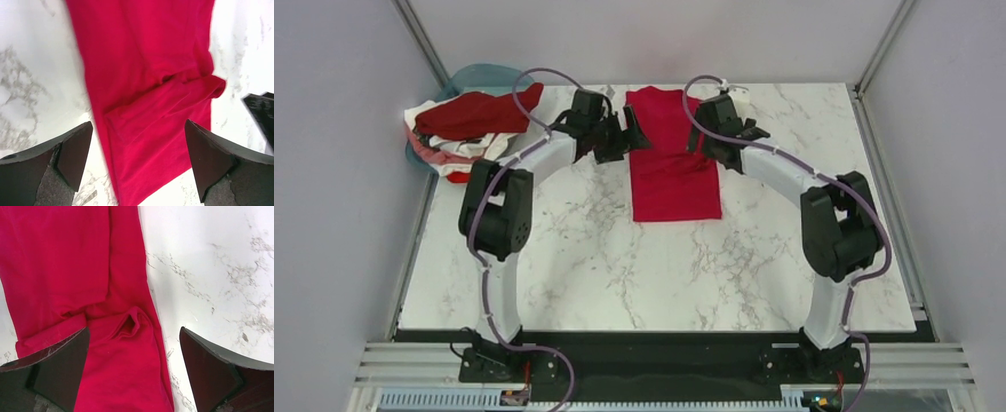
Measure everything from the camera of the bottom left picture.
Which side would I find the cloth at (85,292) on relative to my fingers, left or right? left
In the approach direction, what's the distance between the fingertips and the cloth at (85,292)? Report lengths in centimetres. Round it. 9 centimeters
